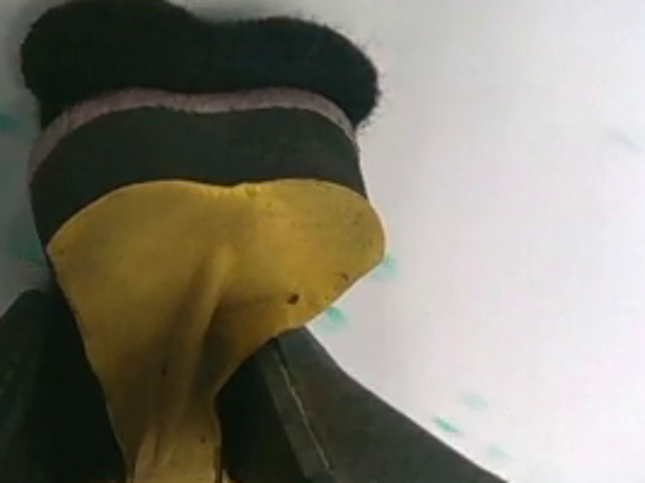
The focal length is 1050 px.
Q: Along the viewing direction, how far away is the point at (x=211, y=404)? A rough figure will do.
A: About 13 centimeters.
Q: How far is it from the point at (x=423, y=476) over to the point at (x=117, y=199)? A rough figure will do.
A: About 5 centimeters.
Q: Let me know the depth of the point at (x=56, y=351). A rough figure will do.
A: About 13 centimeters.
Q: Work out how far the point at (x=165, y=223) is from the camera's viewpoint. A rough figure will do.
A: About 12 centimeters.
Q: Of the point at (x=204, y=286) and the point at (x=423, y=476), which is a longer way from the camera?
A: The point at (x=204, y=286).
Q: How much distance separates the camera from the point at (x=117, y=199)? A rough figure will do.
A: About 11 centimeters.
